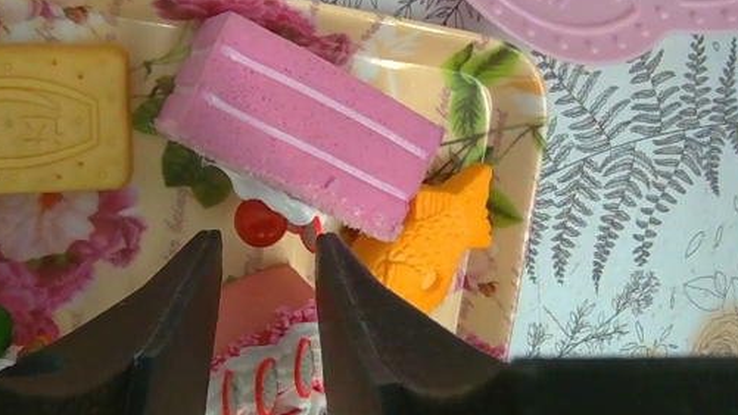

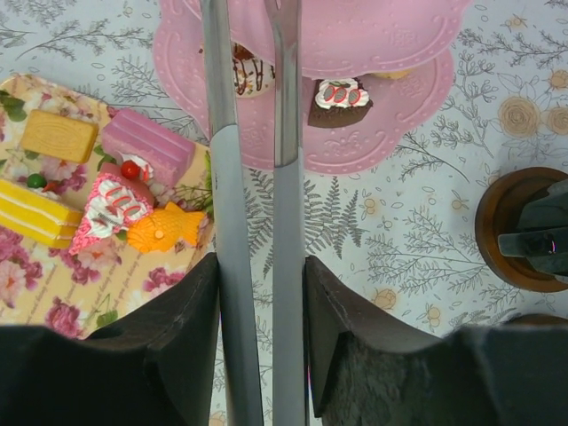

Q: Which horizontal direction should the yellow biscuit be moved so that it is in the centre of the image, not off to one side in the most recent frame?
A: Right
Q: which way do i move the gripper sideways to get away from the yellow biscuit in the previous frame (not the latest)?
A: Right
